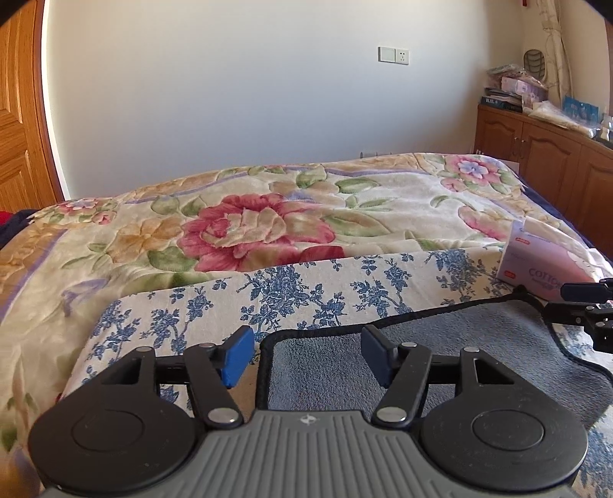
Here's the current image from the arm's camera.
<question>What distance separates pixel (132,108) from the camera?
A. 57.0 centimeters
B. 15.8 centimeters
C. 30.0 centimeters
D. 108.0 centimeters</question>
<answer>D.</answer>
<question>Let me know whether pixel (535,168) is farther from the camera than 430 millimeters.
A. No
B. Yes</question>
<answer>B.</answer>
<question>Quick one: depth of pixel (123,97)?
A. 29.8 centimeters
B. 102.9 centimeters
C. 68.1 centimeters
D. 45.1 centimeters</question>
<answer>B.</answer>
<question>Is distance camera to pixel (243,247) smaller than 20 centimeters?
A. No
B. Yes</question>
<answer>A.</answer>
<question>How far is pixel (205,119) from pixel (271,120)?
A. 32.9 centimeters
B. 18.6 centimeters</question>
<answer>A.</answer>
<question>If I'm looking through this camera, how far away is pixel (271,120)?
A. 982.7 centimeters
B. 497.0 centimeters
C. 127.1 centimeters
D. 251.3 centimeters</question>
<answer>C.</answer>
